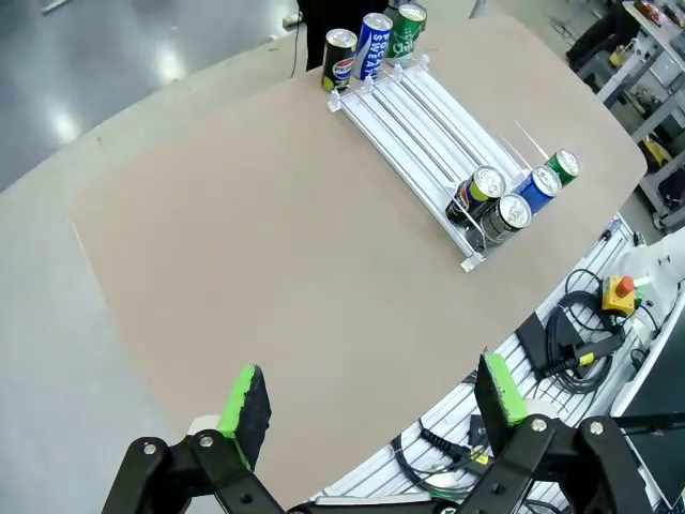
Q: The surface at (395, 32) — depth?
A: about 638 millimetres
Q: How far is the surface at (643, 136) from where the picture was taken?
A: about 1618 millimetres
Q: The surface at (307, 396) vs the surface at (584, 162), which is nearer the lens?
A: the surface at (307, 396)
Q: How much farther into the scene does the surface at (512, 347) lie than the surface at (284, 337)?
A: about 192 millimetres
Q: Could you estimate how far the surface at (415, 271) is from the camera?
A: about 584 millimetres
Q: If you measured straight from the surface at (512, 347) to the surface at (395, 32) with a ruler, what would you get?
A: about 655 millimetres
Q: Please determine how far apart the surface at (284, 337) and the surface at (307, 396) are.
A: about 88 millimetres
